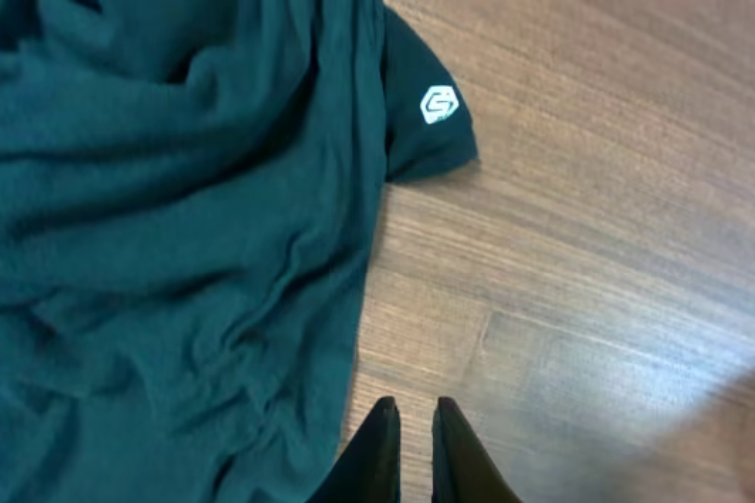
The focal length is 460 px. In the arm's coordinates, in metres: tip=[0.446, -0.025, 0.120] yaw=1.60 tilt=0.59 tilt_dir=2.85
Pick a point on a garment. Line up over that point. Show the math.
Garment: at (195, 128)
Spot straight below the gripper: (362, 352)
Gap right in the picture ~ -0.061 m
Gap up in the picture ~ 0.078 m
Picture right, in the arm's axes = (cos(yaw), sin(yaw)) = (cos(1.60), sin(1.60)) = (-0.029, 1.000)
Picture up, in the arm's axes = (-sin(yaw), cos(yaw)) = (-1.000, -0.029)
Move = gap right * picture right + gap up * picture up = -0.061 * (-0.029, 1.000) + 0.078 * (-1.000, -0.029) = (-0.076, -0.063) m
Target = tip + move = (0.446, -0.025) + (-0.076, -0.063) = (0.370, -0.088) m
Distance to move = sqrt((-0.076)**2 + (-0.063)**2) = 0.099 m
Lined up before the move (within 0.02 m)? 0.099 >= 0.02, so no
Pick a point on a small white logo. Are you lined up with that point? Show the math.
Small white logo: at (440, 104)
Spot straight below the gripper: (362, 352)
Gap right in the picture ~ 0.032 m
Gap up in the picture ~ 0.118 m
Picture right, in the arm's axes = (cos(yaw), sin(yaw)) = (cos(1.60), sin(1.60)) = (-0.029, 1.000)
Picture up, in the arm's axes = (-sin(yaw), cos(yaw)) = (-1.000, -0.029)
Move = gap right * picture right + gap up * picture up = 0.032 * (-0.029, 1.000) + 0.118 * (-1.000, -0.029) = (-0.119, 0.029) m
Target = tip + move = (0.446, -0.025) + (-0.119, 0.029) = (0.327, 0.004) m
Distance to move = sqrt((-0.119)**2 + 0.029**2) = 0.122 m
Lined up (within 0.02 m)? 0.122 >= 0.02, so no
